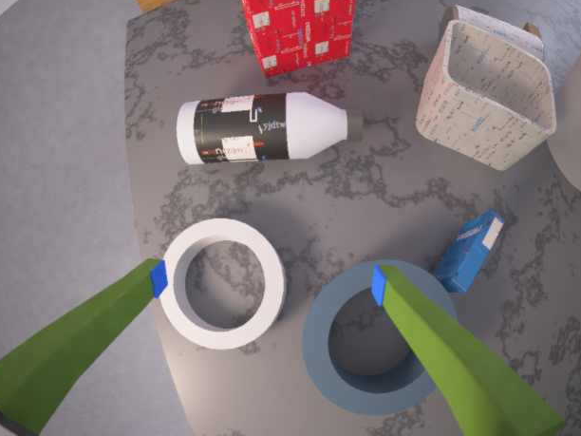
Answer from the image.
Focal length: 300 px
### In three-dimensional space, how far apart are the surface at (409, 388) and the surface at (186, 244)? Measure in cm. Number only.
20.0

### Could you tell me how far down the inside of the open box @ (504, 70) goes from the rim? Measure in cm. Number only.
7.6

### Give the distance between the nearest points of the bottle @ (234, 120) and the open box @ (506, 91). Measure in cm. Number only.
6.3

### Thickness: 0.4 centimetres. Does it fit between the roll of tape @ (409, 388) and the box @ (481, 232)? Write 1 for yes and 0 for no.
1

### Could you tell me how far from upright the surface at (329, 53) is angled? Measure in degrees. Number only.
0

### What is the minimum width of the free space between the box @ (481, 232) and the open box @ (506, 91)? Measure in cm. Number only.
7.0

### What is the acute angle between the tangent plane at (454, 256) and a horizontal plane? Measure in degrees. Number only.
90

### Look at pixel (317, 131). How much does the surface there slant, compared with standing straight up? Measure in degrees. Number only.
40

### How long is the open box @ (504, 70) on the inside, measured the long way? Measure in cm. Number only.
10.6

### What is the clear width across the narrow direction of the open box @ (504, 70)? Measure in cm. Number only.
8.7

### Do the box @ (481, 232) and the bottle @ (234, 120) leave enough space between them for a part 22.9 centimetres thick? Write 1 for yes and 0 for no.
0

